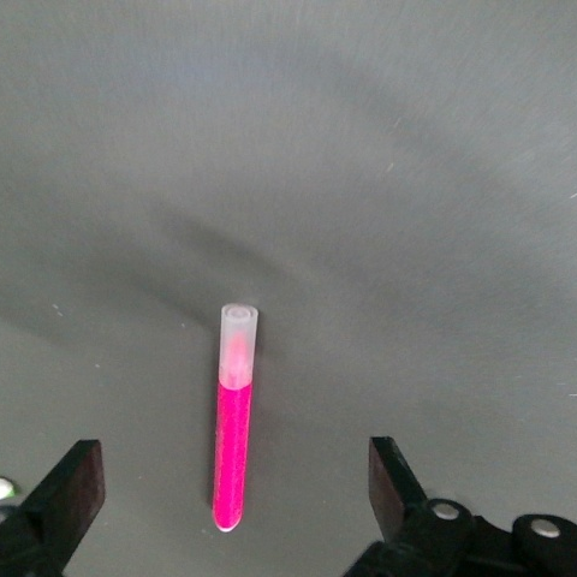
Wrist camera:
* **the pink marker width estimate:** 15mm
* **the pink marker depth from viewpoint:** 223mm
